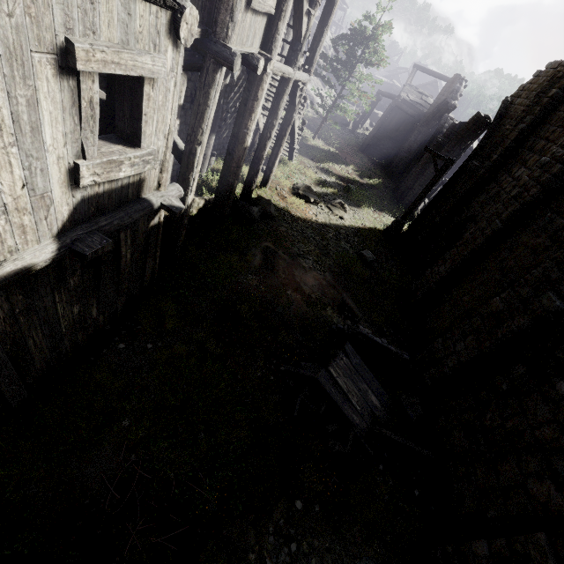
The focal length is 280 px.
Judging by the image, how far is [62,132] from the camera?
282cm

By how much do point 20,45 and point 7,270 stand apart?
2047 millimetres

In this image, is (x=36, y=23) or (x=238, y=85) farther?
(x=238, y=85)

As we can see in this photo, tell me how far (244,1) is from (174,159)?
5.16 metres

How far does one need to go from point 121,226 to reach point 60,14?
2446 mm

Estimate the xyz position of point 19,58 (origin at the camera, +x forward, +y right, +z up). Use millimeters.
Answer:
(2211, -2055, 1751)

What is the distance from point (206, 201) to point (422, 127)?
72.6 feet

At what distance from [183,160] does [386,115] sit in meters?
26.5

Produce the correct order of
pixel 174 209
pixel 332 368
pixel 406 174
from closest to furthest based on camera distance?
pixel 174 209 < pixel 332 368 < pixel 406 174

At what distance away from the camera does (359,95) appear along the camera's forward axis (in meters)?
19.6

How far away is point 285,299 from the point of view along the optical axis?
888 centimetres

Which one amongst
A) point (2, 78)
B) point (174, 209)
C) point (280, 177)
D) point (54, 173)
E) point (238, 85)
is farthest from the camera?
point (280, 177)

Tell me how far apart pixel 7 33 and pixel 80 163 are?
1182 millimetres

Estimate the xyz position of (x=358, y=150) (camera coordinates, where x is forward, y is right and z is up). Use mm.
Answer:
(27734, 7497, 12957)

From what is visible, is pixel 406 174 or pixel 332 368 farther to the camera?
pixel 406 174

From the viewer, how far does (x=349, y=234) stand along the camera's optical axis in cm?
1447

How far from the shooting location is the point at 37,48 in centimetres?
228

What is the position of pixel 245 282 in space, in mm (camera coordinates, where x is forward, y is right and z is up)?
(8734, -1133, -14)

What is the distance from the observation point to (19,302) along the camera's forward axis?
11.0ft

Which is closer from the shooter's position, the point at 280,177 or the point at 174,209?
the point at 174,209

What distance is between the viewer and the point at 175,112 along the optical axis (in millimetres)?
4266

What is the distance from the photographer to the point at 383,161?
2827 centimetres

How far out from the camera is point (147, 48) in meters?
3.25
